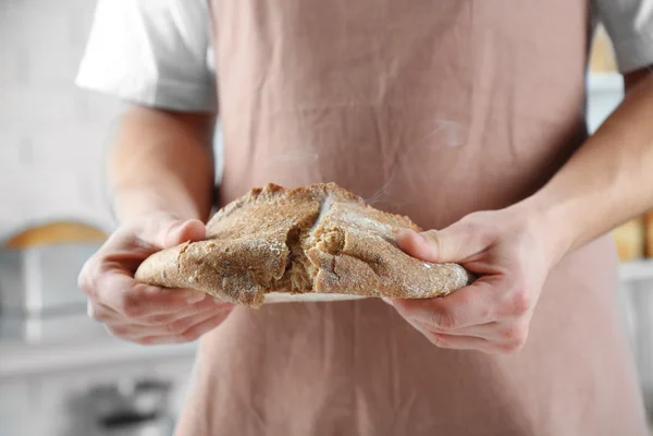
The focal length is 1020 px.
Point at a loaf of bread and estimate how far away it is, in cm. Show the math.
Location: (299, 252)
Endpoints: (152, 255), (472, 278)
Apparent size = √((472 - 152)² + (278 - 255)²) = 321 px
Physical size ≈ 23.0 cm
Depth = focal length · physical size / apparent size = 1020 · 23.0 / 321 = 73.1 cm
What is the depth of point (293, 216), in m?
0.772
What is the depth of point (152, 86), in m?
1.036
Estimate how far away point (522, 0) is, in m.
0.884
